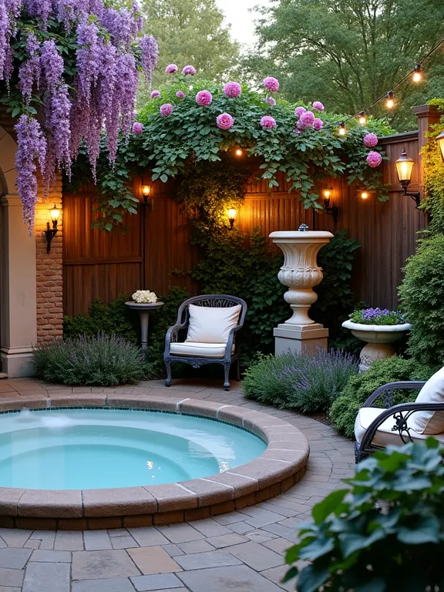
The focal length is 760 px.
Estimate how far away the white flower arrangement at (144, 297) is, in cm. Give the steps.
Edge pixels: (131, 297), (157, 297)
True size ≈ 30.9 cm
Size in the image = 157 − 131 = 26 px
Distance = focal length × true size / size in the image = 760 × 30.9 / 26 = 903.2 cm
